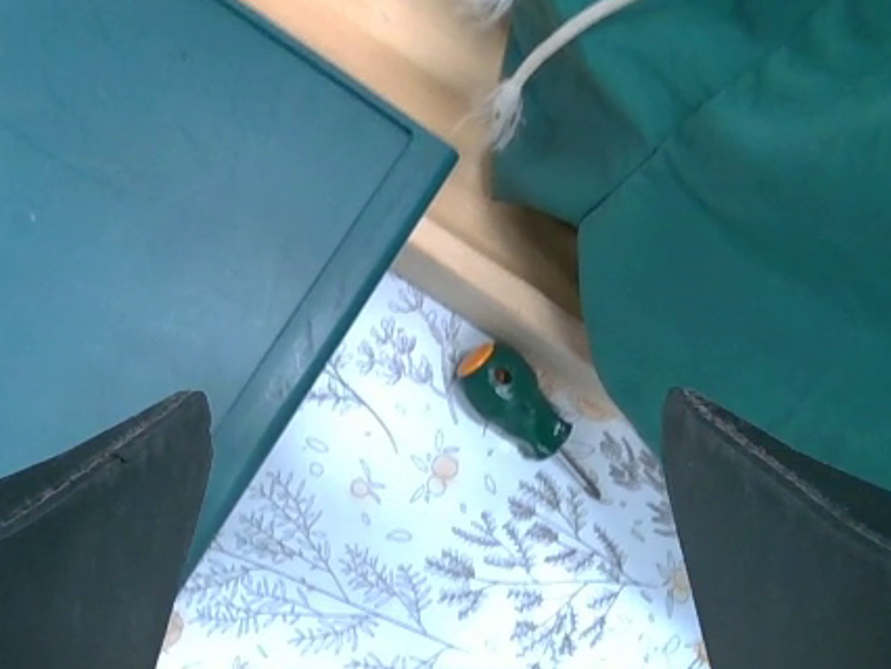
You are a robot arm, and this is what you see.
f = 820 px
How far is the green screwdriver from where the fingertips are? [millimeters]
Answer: 232
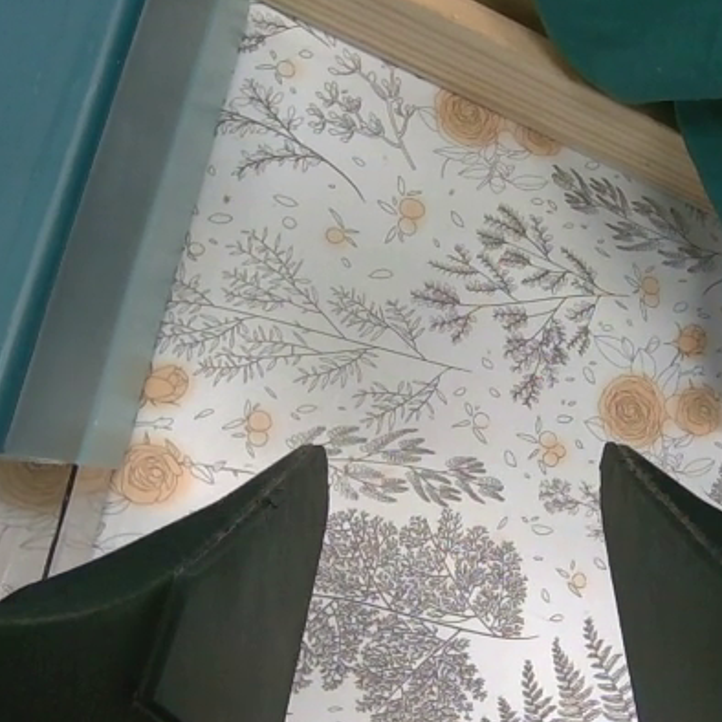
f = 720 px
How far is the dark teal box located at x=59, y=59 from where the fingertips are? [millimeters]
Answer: 140
